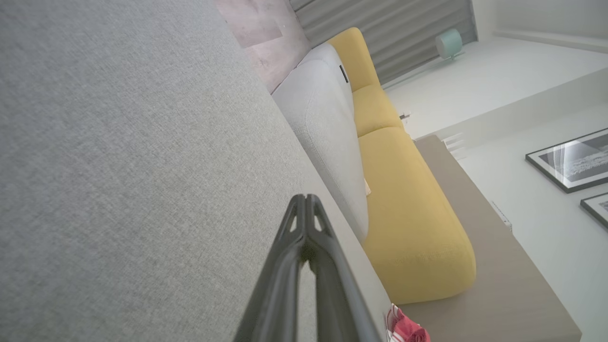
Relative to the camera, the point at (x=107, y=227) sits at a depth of 0.121 meters.
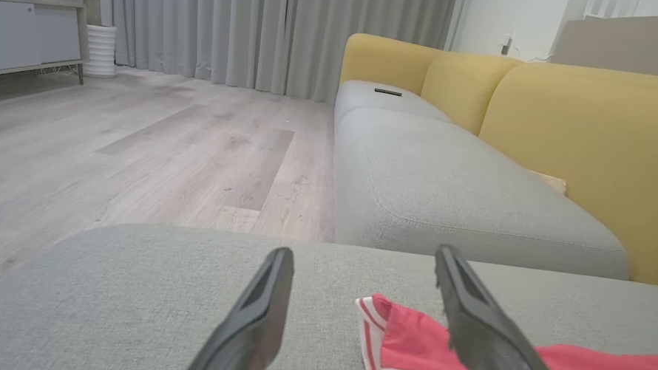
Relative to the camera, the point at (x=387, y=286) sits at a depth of 0.348 meters.
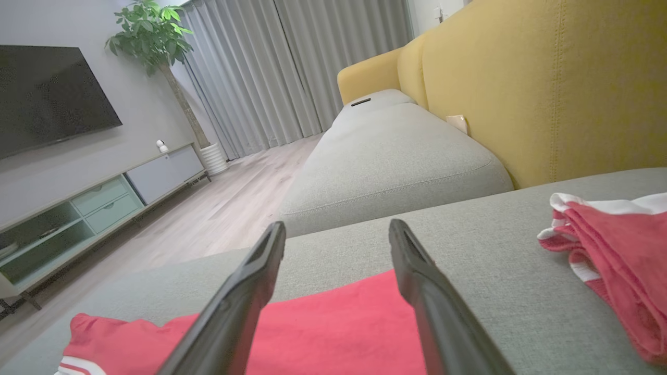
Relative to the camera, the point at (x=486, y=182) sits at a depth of 0.530 meters.
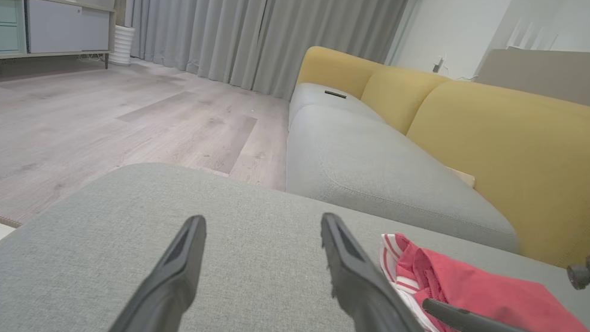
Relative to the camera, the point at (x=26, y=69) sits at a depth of 1.904 meters.
